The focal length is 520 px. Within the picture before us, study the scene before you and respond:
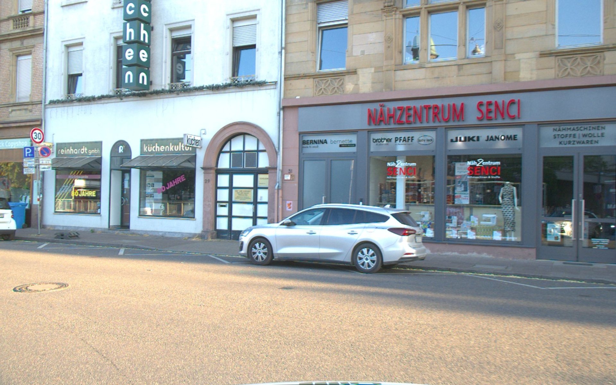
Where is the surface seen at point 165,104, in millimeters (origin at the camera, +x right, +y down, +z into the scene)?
(-5623, -3093, 19690)

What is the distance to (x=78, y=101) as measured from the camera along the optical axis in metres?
21.4

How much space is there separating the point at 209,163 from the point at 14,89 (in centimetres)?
1154

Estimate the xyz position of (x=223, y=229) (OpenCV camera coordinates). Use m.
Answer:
(-3.23, 1.38, 18.66)

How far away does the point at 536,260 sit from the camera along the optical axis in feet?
45.1

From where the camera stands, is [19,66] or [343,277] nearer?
[343,277]

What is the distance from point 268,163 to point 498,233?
25.7ft

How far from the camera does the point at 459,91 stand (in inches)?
583

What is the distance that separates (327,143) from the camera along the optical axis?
667 inches

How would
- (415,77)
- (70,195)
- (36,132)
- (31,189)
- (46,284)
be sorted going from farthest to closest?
(31,189), (70,195), (36,132), (415,77), (46,284)

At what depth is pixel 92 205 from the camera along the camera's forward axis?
77.4 feet

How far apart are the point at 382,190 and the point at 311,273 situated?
7.79 m

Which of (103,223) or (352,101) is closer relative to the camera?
(352,101)

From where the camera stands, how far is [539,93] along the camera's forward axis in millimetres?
14001

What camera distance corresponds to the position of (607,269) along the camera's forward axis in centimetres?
1220

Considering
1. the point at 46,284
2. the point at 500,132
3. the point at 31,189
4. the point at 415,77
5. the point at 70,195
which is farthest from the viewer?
the point at 31,189

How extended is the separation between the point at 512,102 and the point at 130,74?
43.3 ft

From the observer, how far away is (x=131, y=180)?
21.6 metres

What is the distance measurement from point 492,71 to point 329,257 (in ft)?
23.5

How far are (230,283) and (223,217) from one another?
31.3ft

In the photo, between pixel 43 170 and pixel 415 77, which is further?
pixel 43 170

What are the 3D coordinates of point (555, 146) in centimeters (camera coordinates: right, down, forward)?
(652, -110, 1390)

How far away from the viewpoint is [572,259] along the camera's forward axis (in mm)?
13582
